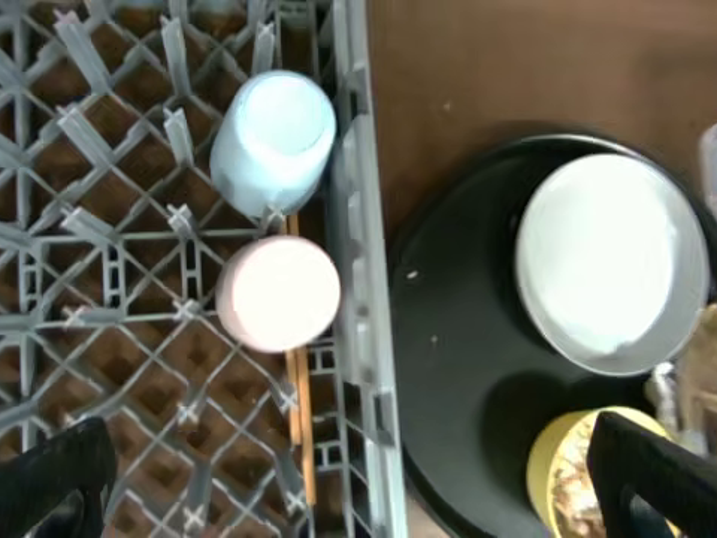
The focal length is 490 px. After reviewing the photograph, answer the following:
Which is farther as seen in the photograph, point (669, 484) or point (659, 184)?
point (659, 184)

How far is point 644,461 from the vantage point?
79 millimetres

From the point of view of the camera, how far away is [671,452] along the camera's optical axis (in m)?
0.07

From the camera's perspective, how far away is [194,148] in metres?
0.34

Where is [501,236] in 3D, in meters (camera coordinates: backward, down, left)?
(-0.405, -0.027, -0.119)

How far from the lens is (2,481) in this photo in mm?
67

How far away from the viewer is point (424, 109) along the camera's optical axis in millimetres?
405

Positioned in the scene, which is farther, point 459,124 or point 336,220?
point 459,124

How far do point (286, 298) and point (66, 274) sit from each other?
0.16 meters

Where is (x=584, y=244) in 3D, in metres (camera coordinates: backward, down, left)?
(-0.422, -0.022, -0.197)

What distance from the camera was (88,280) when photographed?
1.053 ft

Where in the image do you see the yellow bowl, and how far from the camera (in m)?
(556,467), 0.359 m

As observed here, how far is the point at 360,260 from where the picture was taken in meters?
0.30

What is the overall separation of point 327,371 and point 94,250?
0.18 m

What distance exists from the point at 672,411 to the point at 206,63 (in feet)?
1.48

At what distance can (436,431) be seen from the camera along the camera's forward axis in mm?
375

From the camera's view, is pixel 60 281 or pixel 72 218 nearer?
pixel 72 218

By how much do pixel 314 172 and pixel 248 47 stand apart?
14.9 cm
